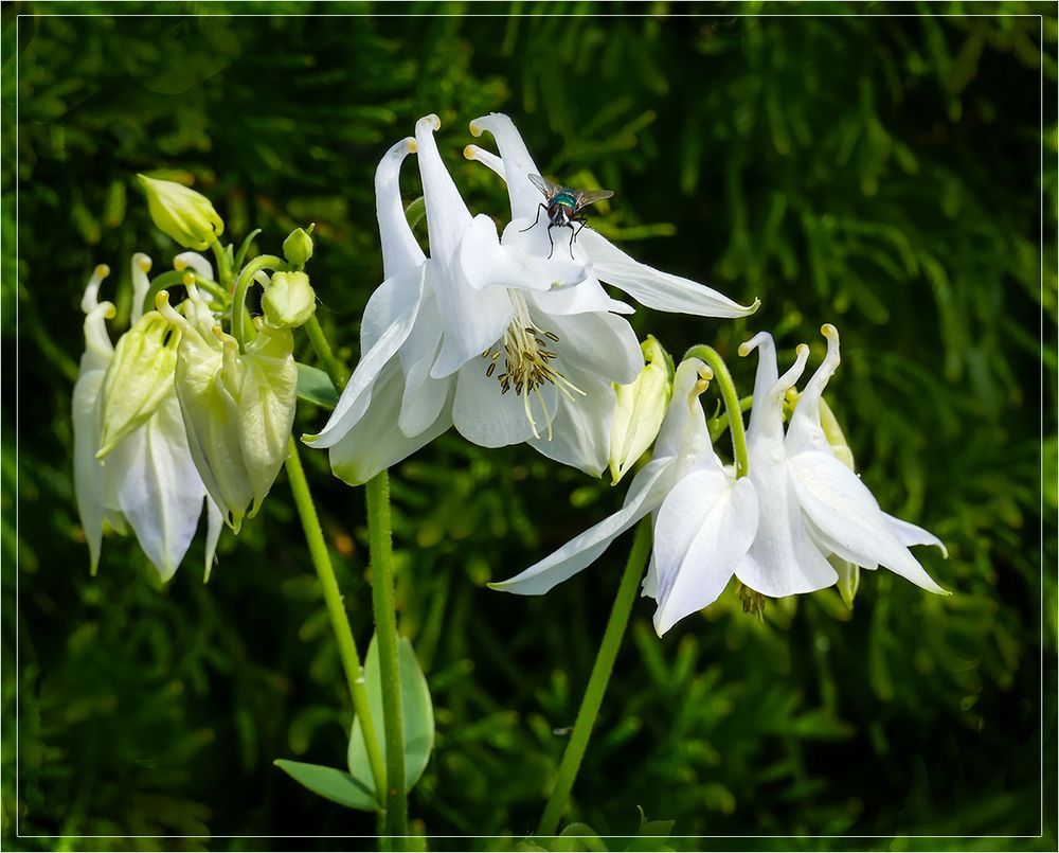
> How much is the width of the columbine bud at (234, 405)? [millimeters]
roughly 13 millimeters
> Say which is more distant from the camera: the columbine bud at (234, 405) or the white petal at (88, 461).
The white petal lies farther out.
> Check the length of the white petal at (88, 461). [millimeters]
Best guess, 26 millimeters.
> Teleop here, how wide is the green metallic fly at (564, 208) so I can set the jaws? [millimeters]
About 11 millimeters, judging by the image.
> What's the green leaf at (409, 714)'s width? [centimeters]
I'd put it at 1.0 centimeters.
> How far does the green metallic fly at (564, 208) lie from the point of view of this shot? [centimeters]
It's roughly 19.0 centimeters from the lens.
